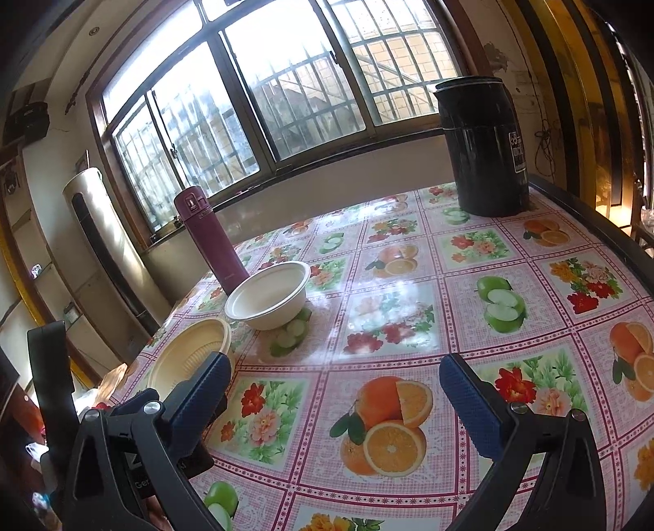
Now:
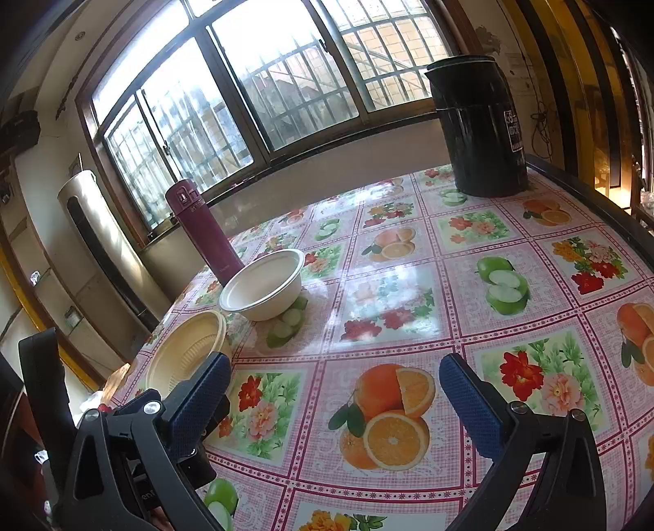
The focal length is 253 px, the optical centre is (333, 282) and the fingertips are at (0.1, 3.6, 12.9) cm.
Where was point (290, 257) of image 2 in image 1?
[296, 269]
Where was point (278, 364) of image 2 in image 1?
[282, 373]
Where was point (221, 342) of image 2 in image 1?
[226, 350]
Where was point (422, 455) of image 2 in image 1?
[418, 463]
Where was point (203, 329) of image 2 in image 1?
[207, 335]
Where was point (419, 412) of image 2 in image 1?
[417, 422]
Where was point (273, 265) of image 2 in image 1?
[279, 277]
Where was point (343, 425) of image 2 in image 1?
[344, 433]
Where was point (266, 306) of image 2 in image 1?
[271, 316]
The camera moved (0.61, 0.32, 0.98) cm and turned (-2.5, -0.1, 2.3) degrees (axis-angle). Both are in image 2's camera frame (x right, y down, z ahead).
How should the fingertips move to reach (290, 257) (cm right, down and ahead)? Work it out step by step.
Same point in image 1: (296, 269)
Lens distortion: small
Without the rotation = (296, 269) rotated by (2.5, 0.1, -2.3) degrees = (296, 259)
Shift in x = 296 - 290 = 6 px, too small to triangulate
Depth by eye ~ 35.4 cm
Right of the camera = (x - centre x) * depth / focal length = (290 - 333) * 35.4 / 253 = -6.0 cm
Down from the camera = (y - centre y) * depth / focal length = (257 - 282) * 35.4 / 253 = -3.5 cm
Offset = (right, down, depth) - fingertips = (-6.0, -3.5, 35.4) - (0.1, 3.6, 12.9) = (-6.1, -7.1, 22.5) cm
If I closed now, would that point be between the fingertips? no
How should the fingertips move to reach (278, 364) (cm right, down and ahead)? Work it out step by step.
Same point in image 1: (282, 373)
Lens distortion: small
Without the rotation = (282, 373) rotated by (2.5, 0.1, -2.3) degrees = (287, 363)
Shift in x = 287 - 278 = 9 px, too small to triangulate
Depth by eye ~ 24.8 cm
Right of the camera ~ -5.6 cm
Down from the camera ~ 8.6 cm
Offset = (right, down, depth) - fingertips = (-5.6, 8.6, 24.8) - (0.1, 3.6, 12.9) = (-5.7, 5.0, 11.9) cm
If I closed now, would that point be between the fingertips? no
